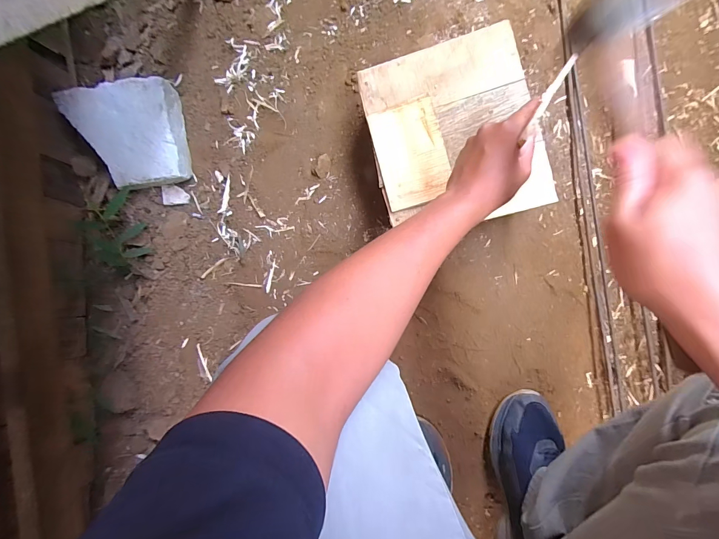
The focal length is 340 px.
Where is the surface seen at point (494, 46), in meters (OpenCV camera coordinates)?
(0.193, -0.317, 0.484)

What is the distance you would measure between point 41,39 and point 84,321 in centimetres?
55.5

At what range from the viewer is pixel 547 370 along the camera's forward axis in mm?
584

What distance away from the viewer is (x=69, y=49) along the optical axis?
0.705 m

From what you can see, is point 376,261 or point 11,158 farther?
point 11,158

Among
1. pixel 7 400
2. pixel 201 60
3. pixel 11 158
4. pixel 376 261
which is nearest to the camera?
pixel 376 261

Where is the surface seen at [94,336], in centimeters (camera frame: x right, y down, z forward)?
(-57.4, 14.5, 74.0)

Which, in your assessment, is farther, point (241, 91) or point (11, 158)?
point (241, 91)

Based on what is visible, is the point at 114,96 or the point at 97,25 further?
the point at 97,25

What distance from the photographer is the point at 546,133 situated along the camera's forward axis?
61.3 cm

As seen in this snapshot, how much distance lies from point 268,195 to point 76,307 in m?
0.443

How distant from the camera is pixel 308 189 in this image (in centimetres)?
66.5

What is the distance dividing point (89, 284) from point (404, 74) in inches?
29.97

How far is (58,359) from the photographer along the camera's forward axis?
577 millimetres

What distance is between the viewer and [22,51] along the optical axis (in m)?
0.611

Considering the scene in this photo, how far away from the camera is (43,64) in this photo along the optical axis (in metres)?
0.650

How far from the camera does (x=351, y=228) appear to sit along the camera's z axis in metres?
0.644

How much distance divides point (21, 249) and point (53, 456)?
0.341 m

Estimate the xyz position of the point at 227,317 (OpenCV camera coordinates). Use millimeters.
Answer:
(-270, 97, 695)

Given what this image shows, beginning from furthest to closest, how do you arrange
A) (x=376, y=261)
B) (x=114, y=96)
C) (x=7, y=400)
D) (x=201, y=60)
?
(x=201, y=60), (x=114, y=96), (x=7, y=400), (x=376, y=261)

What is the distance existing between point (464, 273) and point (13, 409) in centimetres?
69.5

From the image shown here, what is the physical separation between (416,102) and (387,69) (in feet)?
0.237

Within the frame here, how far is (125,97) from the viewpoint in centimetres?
64.2
